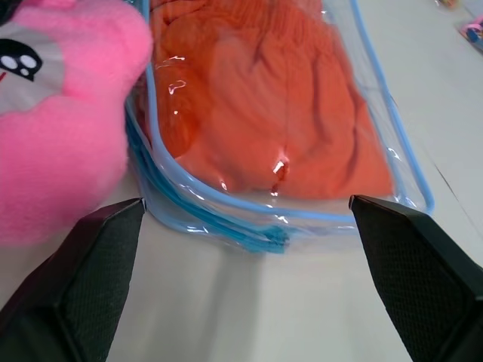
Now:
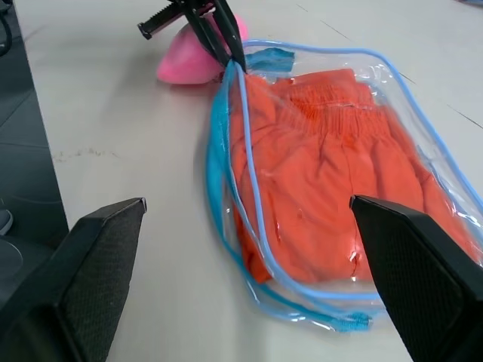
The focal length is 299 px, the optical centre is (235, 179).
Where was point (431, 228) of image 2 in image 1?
on the gripper
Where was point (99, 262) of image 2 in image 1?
on the gripper
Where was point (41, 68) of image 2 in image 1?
out of view
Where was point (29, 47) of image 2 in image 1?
out of view
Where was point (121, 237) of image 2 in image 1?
on the gripper
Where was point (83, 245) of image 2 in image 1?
on the gripper
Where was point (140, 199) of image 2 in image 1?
on the gripper
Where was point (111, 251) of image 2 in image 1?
on the gripper
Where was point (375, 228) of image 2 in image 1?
on the gripper
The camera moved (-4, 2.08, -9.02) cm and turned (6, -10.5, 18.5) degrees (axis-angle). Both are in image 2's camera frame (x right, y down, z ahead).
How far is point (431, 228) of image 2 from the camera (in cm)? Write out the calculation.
In image 1: it moves with the camera, so can't triangulate
Depth ≈ 6.9 cm
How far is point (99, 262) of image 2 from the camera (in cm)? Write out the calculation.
In image 1: it moves with the camera, so can't triangulate
Depth ≈ 6.7 cm
